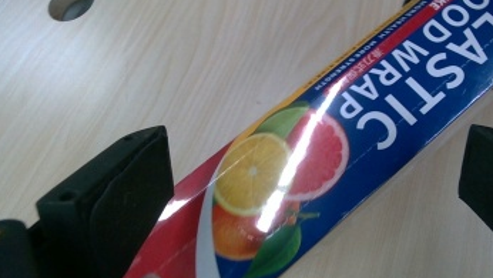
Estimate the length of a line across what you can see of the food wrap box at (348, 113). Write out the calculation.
Physical span ≈ 4.5 cm
Opposite edges: (317, 77), (397, 170)
Apparent span = sqrt((397 - 317)^2 + (170 - 77)^2) = 123 px
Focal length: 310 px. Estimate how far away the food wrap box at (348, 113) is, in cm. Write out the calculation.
Distance from the camera = focal length * physical span / apparent span = 310 * 4.5 / 123 = 11.3 cm
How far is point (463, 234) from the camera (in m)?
0.209
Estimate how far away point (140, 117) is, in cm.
26.2
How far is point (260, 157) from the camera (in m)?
0.113
